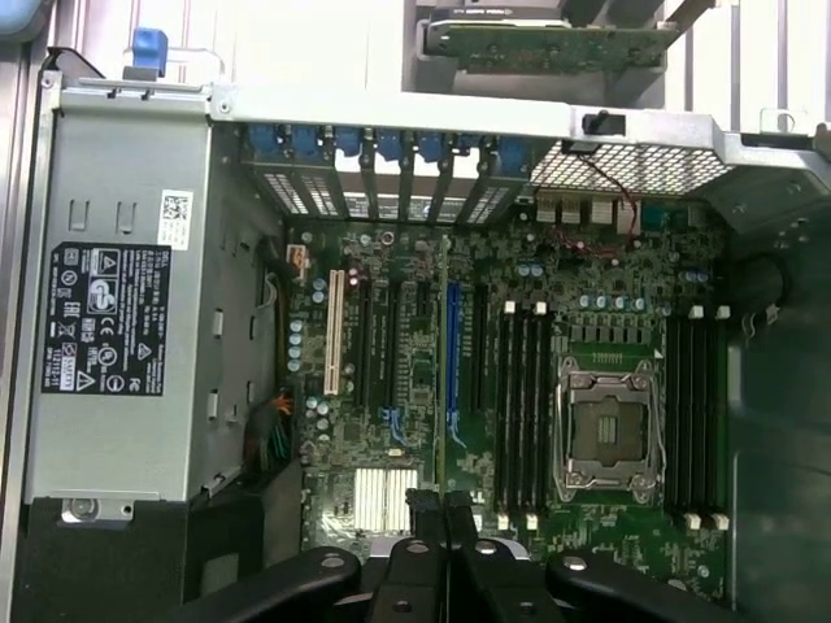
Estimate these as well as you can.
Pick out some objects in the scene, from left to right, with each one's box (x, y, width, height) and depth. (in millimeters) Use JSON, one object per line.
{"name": "open metal computer case", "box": [1, 51, 830, 569], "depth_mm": 289}
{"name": "green motherboard", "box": [287, 197, 440, 403], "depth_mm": 367}

